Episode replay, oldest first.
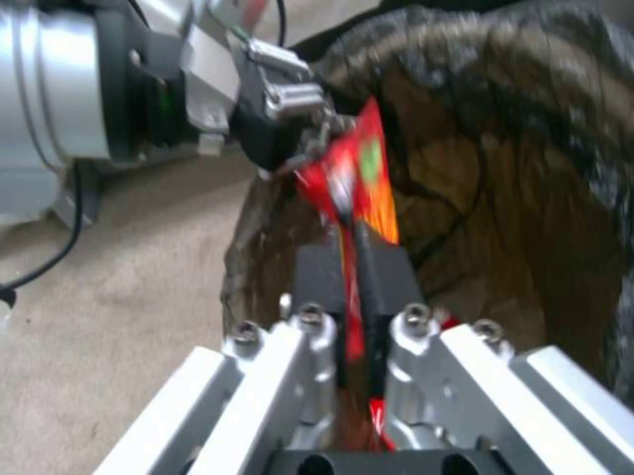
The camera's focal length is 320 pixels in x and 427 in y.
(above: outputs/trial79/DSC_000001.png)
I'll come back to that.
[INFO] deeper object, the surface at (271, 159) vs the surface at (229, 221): surface at (229, 221)
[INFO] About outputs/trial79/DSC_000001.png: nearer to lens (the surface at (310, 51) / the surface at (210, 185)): surface at (310, 51)
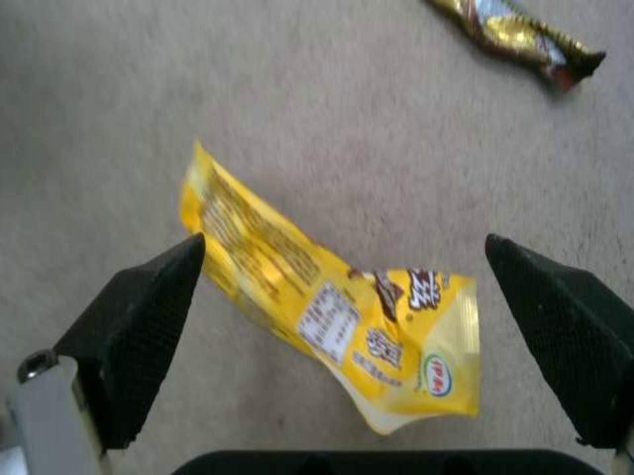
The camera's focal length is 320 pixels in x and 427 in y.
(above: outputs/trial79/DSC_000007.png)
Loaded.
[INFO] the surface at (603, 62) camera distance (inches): 10.3
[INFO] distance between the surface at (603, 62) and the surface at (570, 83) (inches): 1.6
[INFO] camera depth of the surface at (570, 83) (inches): 9.9
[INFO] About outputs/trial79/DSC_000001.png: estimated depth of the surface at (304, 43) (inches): 26.1
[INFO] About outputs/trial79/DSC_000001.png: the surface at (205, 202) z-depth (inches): 29.4
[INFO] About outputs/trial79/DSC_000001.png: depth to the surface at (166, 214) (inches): 29.7
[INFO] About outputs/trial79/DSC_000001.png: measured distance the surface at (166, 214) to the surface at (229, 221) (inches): 6.9
